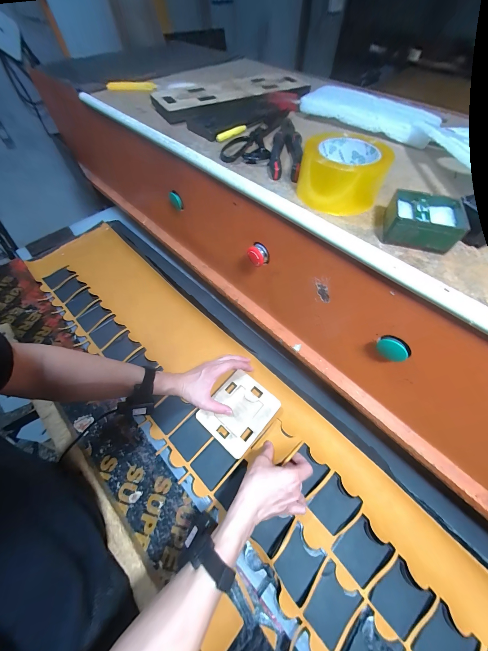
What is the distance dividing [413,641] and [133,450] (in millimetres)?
559

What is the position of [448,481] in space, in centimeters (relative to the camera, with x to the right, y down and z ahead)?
(33.8, 25.7, 39.0)

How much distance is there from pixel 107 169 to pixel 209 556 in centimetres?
100.1

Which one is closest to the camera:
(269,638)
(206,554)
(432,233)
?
(432,233)

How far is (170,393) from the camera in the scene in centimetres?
49.5

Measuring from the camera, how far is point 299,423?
510mm

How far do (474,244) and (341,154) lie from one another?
0.698ft

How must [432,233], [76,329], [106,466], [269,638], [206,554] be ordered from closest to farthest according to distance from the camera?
1. [432,233]
2. [206,554]
3. [269,638]
4. [106,466]
5. [76,329]

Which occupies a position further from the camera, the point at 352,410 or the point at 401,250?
the point at 352,410

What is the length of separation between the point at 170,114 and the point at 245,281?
37.1cm

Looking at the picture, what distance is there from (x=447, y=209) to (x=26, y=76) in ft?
6.32

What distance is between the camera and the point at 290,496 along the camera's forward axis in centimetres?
38.7

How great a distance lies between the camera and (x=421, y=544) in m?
0.40

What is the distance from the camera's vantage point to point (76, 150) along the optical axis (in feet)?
2.55

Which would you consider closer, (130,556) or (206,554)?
(206,554)

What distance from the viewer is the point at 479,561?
38.8 centimetres

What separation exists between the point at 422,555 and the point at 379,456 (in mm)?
149

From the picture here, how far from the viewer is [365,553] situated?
1.339 ft

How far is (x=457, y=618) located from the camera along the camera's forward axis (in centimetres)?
36.3

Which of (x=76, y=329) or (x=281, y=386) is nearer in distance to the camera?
(x=281, y=386)

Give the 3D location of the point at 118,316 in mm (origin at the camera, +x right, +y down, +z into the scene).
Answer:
(-353, -24, 667)

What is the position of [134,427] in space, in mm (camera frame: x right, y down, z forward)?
(-249, 232, 538)

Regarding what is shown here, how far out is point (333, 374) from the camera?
475 mm
